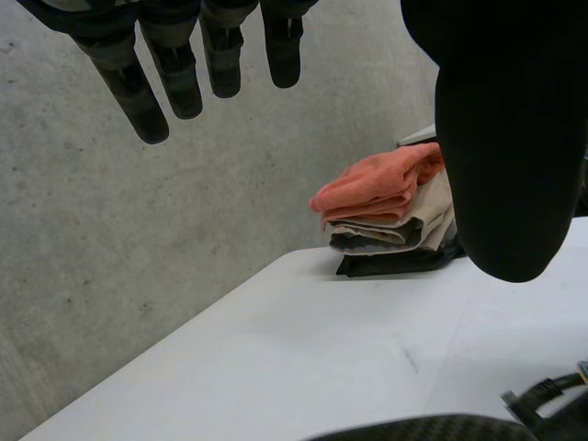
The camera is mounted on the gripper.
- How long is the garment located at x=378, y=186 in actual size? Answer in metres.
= 0.229
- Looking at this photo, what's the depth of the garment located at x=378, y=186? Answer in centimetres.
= 56.8
